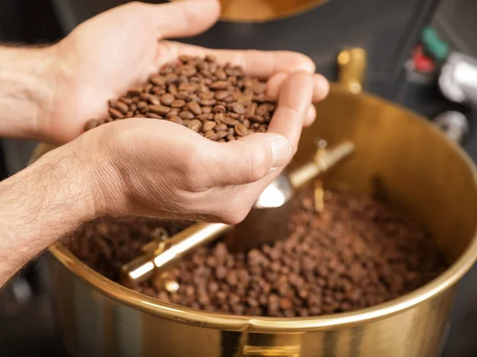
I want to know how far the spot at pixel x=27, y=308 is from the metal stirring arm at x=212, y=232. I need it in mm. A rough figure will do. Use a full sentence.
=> Taking depth into account, the spot at pixel x=27, y=308 and the metal stirring arm at x=212, y=232 are 322 millimeters apart.
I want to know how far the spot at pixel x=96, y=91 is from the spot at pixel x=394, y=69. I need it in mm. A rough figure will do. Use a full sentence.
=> Taking depth into account, the spot at pixel x=96, y=91 and the spot at pixel x=394, y=69 are 339 millimeters apart.
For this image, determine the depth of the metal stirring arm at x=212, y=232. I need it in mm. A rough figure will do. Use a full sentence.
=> In this image, the depth of the metal stirring arm at x=212, y=232 is roughly 682 millimeters.
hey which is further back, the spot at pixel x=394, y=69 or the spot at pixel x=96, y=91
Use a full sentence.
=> In this photo, of the spot at pixel x=394, y=69 and the spot at pixel x=96, y=91, the more distant one is the spot at pixel x=394, y=69.
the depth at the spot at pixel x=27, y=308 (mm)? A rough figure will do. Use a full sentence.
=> The photo places the spot at pixel x=27, y=308 at a depth of 913 millimeters.
